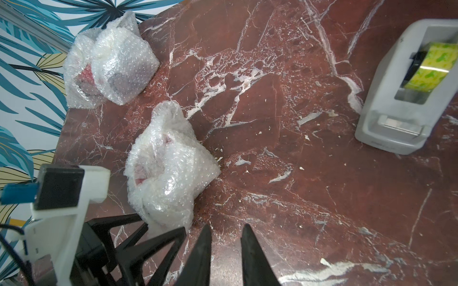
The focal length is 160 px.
gripper move to the tape dispenser at (414,86) (L/R, U/D, F/B) - Right 18.1 centimetres / up 6.2 centimetres / forward 9.9 centimetres.
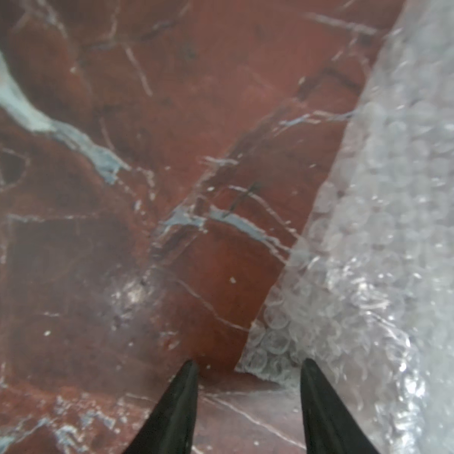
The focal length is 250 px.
gripper move to the bubble wrap at (442,292) (L/R, U/D, F/B) - Right 7.4 centimetres / up 2.3 centimetres / forward 1.3 centimetres.
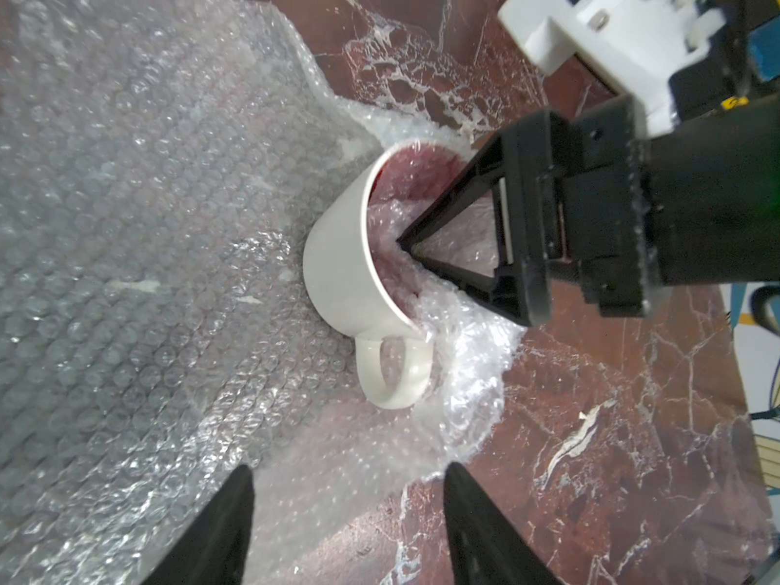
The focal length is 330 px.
gripper move to the white mug at (350,299) (L/R, U/D, F/B) - Right 0.2 centimetres / up 1.4 centimetres / forward 7.6 centimetres.
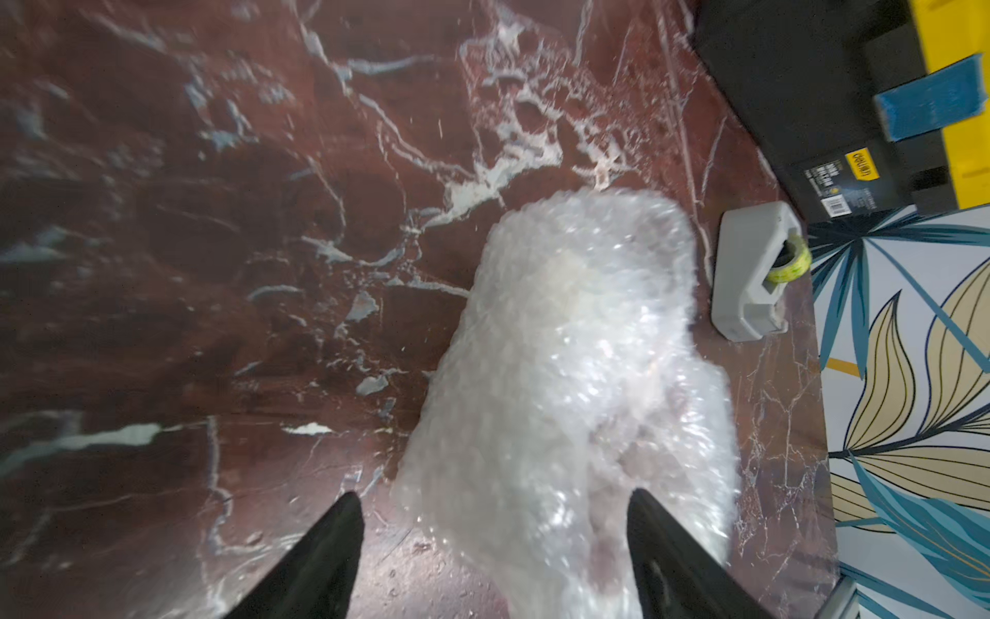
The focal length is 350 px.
gripper move to the bubble wrap at (572,383) (L/R, U/D, F/B) - Right 2.5 centimetres / up 1.9 centimetres / forward 2.4 centimetres.
